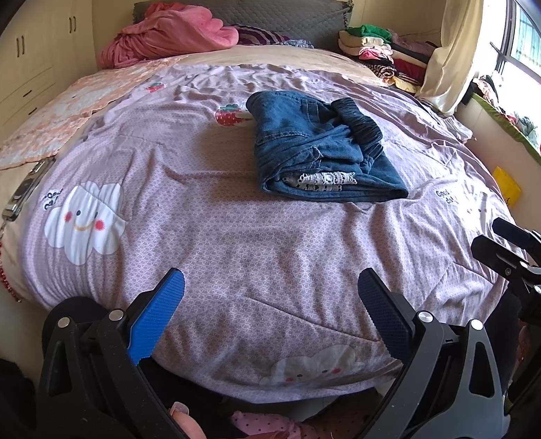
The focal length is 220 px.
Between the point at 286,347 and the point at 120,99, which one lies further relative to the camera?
the point at 120,99

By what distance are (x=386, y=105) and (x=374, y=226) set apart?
440 millimetres

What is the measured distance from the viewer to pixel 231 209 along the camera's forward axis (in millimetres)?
204

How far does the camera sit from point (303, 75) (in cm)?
57.3

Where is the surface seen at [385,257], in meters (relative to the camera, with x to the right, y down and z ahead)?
(0.115, 0.039, 0.191)

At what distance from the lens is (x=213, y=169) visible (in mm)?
236

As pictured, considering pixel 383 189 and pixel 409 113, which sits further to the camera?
pixel 409 113

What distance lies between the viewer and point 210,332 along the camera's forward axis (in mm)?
154

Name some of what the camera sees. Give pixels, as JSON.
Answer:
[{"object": "bright window", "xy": [525, 42]}, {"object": "cream curtain", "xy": [451, 49]}]

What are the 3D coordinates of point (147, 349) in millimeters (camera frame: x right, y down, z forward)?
(-49, 53, 64)

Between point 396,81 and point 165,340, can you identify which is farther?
point 396,81

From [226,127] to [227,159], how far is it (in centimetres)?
8.7

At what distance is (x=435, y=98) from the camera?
110.1cm

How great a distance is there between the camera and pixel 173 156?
0.245 meters

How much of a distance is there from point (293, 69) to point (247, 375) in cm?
82.4

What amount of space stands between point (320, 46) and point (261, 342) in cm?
222.0

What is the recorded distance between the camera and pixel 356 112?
233 mm

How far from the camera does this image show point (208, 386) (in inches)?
6.30
